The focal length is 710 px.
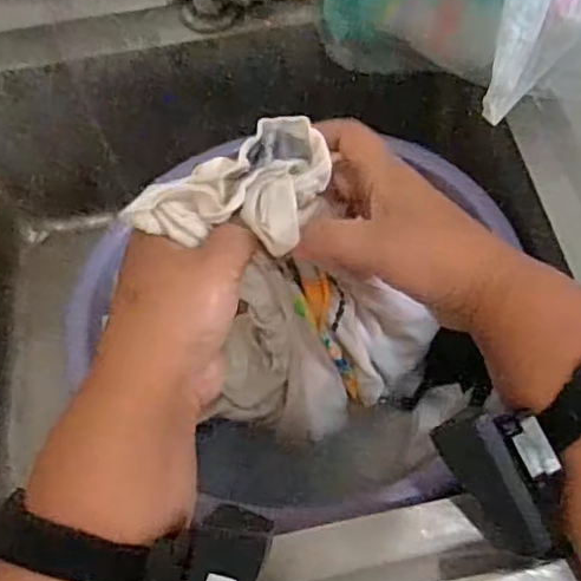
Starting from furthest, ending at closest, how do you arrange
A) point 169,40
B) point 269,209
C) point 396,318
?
point 169,40 → point 396,318 → point 269,209

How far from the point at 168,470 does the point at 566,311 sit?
0.632 feet

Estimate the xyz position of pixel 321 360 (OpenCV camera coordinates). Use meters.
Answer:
(0.021, 0.044, 0.451)

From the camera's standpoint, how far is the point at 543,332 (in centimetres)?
31.6

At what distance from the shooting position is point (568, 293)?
0.31m

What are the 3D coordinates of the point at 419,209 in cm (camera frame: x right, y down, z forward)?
(6.4, -4.0, 34.3)

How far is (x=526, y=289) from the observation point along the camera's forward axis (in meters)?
0.32

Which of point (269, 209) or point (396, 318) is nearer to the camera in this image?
point (269, 209)

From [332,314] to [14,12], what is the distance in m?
0.39

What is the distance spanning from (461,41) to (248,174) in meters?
0.24

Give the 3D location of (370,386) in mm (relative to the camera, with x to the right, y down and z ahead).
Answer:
(54, 64, 476)

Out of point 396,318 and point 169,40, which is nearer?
point 396,318

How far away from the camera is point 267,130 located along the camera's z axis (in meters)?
0.36

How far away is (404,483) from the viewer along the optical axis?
0.45m

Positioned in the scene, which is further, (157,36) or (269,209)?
(157,36)

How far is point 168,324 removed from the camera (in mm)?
333

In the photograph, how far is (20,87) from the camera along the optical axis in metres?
0.60

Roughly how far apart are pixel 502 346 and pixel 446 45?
28.1cm

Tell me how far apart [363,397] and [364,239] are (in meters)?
0.17

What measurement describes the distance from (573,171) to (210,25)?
1.048 feet

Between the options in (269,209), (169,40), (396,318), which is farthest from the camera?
(169,40)

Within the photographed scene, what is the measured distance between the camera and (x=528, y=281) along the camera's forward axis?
0.32 m

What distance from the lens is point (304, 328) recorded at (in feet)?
1.41
